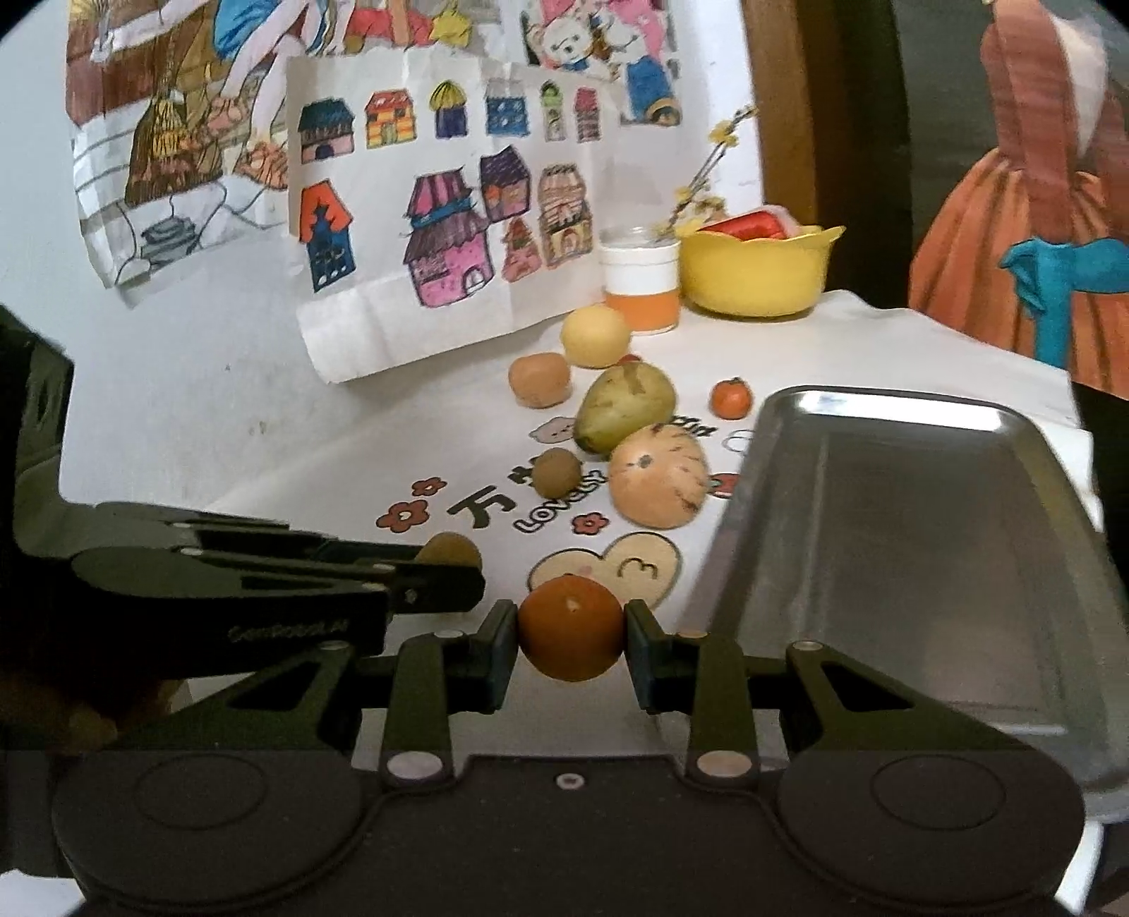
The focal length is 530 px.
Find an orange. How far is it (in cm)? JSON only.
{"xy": [570, 622], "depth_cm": 13.0}
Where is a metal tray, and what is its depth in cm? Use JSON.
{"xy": [923, 536], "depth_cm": 22.1}
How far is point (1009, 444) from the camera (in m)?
0.267
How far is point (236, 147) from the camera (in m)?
0.251
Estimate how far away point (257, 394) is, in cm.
33.3
